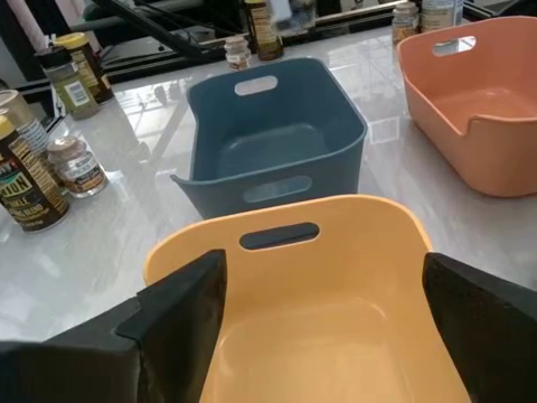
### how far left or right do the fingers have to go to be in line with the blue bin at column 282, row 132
Left 2.3 cm.

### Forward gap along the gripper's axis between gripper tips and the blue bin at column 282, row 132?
33.4 cm.

